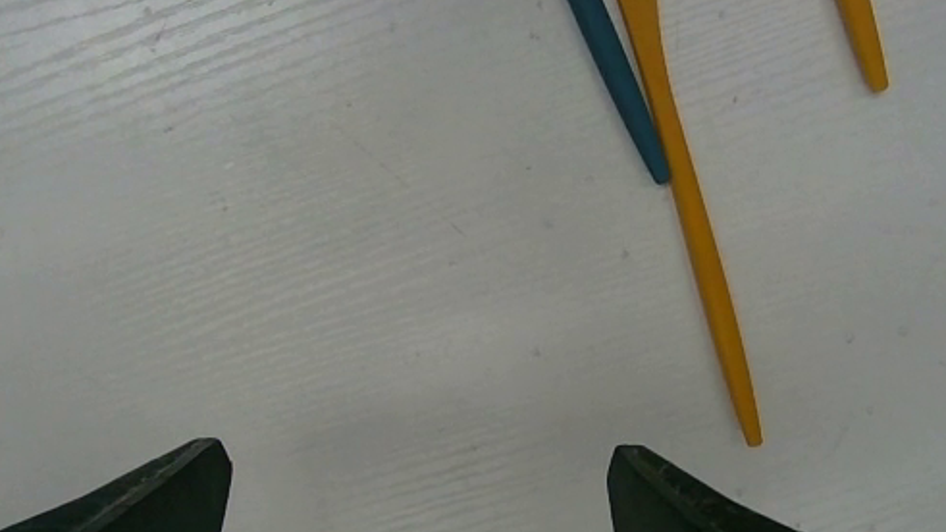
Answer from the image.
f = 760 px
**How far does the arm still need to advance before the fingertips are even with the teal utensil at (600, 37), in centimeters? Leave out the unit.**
12

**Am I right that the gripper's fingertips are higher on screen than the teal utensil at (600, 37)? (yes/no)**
no

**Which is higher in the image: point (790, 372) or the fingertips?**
point (790, 372)

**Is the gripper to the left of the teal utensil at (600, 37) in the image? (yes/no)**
yes

